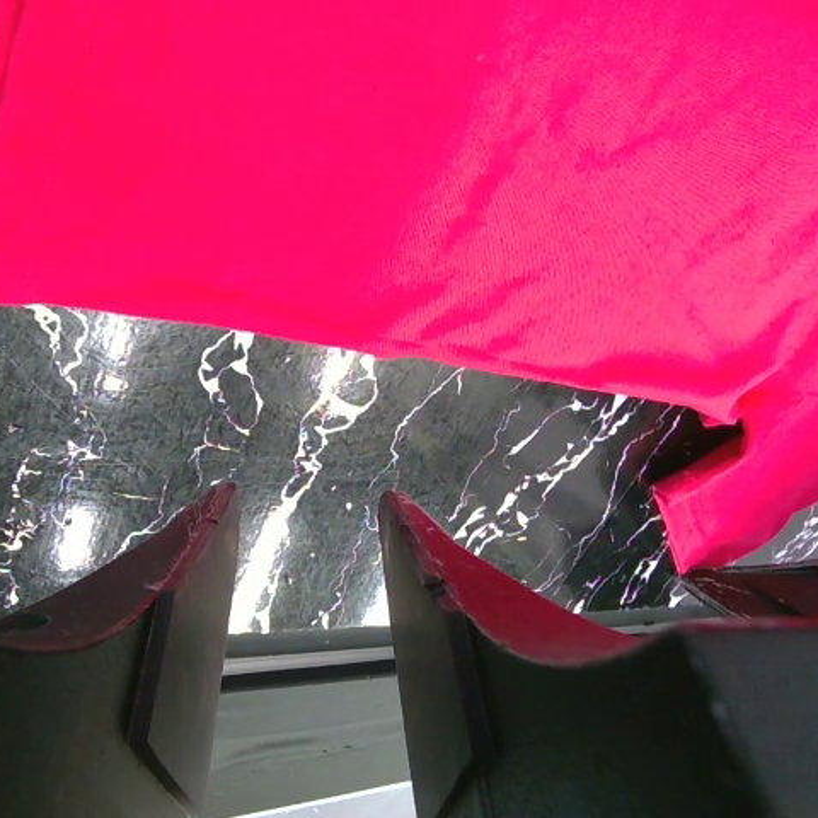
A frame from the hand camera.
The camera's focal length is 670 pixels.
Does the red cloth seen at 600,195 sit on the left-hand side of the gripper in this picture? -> no
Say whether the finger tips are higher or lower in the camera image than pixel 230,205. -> lower
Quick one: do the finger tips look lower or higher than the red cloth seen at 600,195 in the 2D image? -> lower
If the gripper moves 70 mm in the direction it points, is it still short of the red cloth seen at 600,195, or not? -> yes
